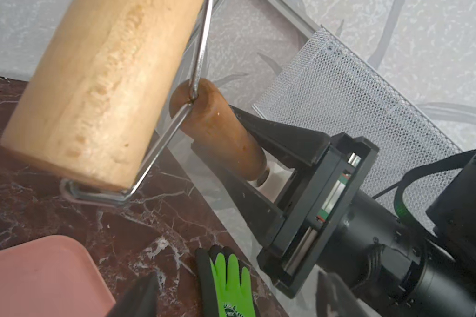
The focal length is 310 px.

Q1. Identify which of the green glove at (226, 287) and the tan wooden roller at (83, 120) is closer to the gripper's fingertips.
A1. the tan wooden roller

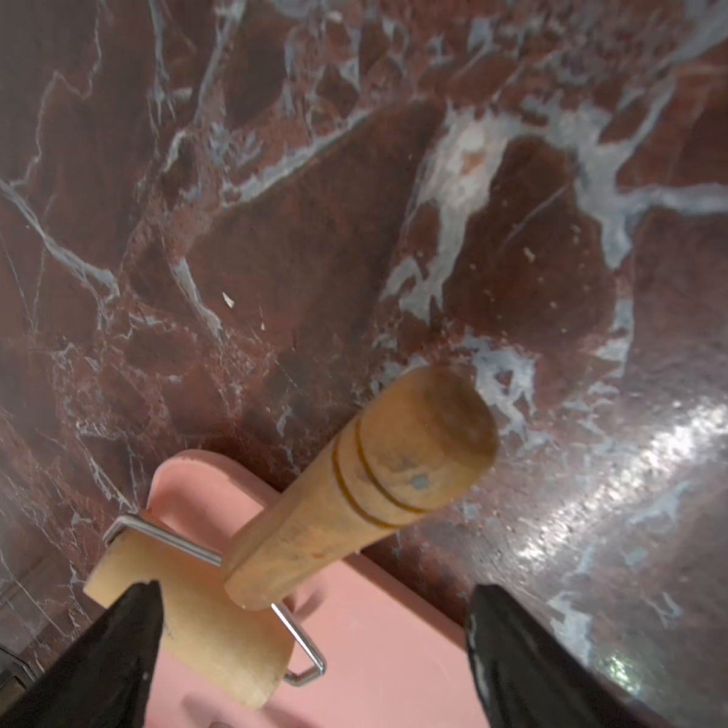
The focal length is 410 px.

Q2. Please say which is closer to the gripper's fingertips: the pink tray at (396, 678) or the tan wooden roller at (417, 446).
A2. the tan wooden roller

